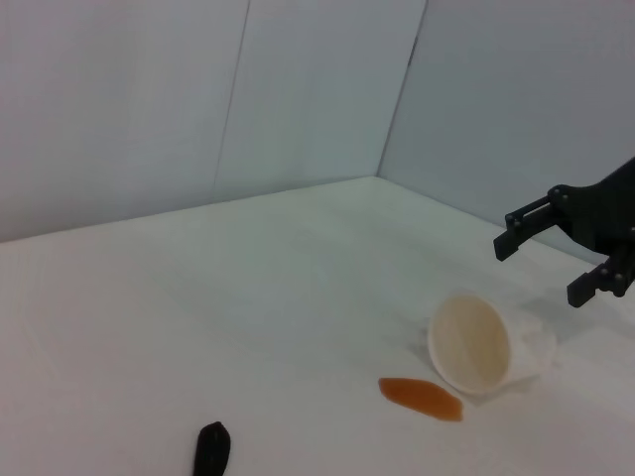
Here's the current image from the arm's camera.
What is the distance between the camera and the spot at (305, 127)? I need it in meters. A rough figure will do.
0.77 m

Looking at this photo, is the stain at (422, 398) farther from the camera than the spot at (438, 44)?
nope

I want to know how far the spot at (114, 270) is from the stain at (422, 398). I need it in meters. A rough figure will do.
0.25 m

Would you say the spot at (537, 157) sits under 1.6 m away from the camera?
yep

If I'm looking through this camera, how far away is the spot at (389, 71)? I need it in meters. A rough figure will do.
0.88 m

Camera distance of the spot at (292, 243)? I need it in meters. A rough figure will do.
0.62 m

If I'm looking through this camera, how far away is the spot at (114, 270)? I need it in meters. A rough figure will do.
0.47 m

